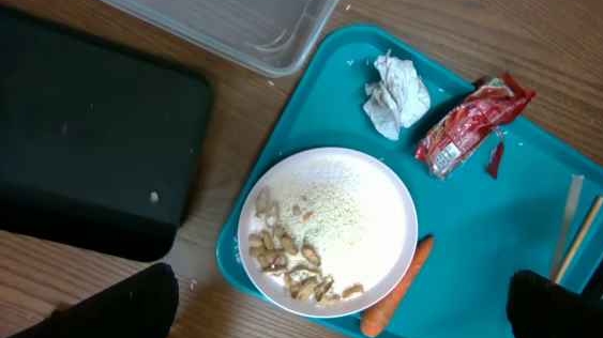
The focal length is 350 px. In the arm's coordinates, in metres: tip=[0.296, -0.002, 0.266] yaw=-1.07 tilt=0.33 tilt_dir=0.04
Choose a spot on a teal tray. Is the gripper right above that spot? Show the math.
Teal tray: at (491, 218)
Going straight down, the gripper lands at: (303, 154)
Gap right in the picture ≈ 0.214 m
Gap up in the picture ≈ -0.081 m
Picture right, in the arm's axes = (cos(yaw), sin(yaw)) = (cos(-1.07), sin(-1.07)) = (0.480, -0.877)
Picture up, in the arm's axes = (-sin(yaw), cos(yaw)) = (0.877, 0.480)
Move = gap right × picture right + gap up × picture up = 0.214 × (0.480, -0.877) + (-0.081) × (0.877, 0.480) = (0.032, -0.227) m
New position = tip + move = (0.296, -0.002) + (0.032, -0.227) = (0.328, -0.229) m
Distance to move = √(0.032² + (-0.227)²) = 0.229 m
Lined up (within 0.02 m)? 0.229 ≥ 0.02, so no
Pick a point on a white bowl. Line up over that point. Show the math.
White bowl: at (389, 193)
Going straight down, the gripper lands at: (303, 154)
Gap right in the picture ≈ 0.090 m
Gap up in the picture ≈ -0.044 m
Picture right, in the arm's axes = (cos(yaw), sin(yaw)) = (cos(-1.07), sin(-1.07)) = (0.480, -0.877)
Picture up, in the arm's axes = (-sin(yaw), cos(yaw)) = (0.877, 0.480)
Move = gap right × picture right + gap up × picture up = 0.090 × (0.480, -0.877) + (-0.044) × (0.877, 0.480) = (0.005, -0.100) m
New position = tip + move = (0.296, -0.002) + (0.005, -0.100) = (0.301, -0.102) m
Distance to move = √(0.005² + (-0.100)²) = 0.100 m
Lined up already (within 0.02 m)? 0.100 ≥ 0.02, so no
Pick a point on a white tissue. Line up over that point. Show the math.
White tissue: at (398, 104)
Going straight down, the gripper lands at: (303, 154)
Gap right in the picture ≈ 0.088 m
Gap up in the picture ≈ 0.049 m
Picture right, in the arm's axes = (cos(yaw), sin(yaw)) = (cos(-1.07), sin(-1.07)) = (0.480, -0.877)
Picture up, in the arm's axes = (-sin(yaw), cos(yaw)) = (0.877, 0.480)
Move = gap right × picture right + gap up × picture up = 0.088 × (0.480, -0.877) + 0.049 × (0.877, 0.480) = (0.085, -0.054) m
New position = tip + move = (0.296, -0.002) + (0.085, -0.054) = (0.381, -0.056) m
Distance to move = √(0.085² + (-0.054)²) = 0.101 m
Lined up already (within 0.02 m)? 0.101 ≥ 0.02, so no
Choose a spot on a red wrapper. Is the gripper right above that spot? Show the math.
Red wrapper: at (494, 105)
Going straight down, the gripper lands at: (303, 154)
Gap right in the picture ≈ 0.192 m
Gap up in the picture ≈ 0.049 m
Picture right, in the arm's axes = (cos(yaw), sin(yaw)) = (cos(-1.07), sin(-1.07)) = (0.480, -0.877)
Picture up, in the arm's axes = (-sin(yaw), cos(yaw)) = (0.877, 0.480)
Move = gap right × picture right + gap up × picture up = 0.192 × (0.480, -0.877) + 0.049 × (0.877, 0.480) = (0.135, -0.145) m
New position = tip + move = (0.296, -0.002) + (0.135, -0.145) = (0.431, -0.147) m
Distance to move = √(0.135² + (-0.145)²) = 0.198 m
Lined up (within 0.02 m)? 0.198 ≥ 0.02, so no
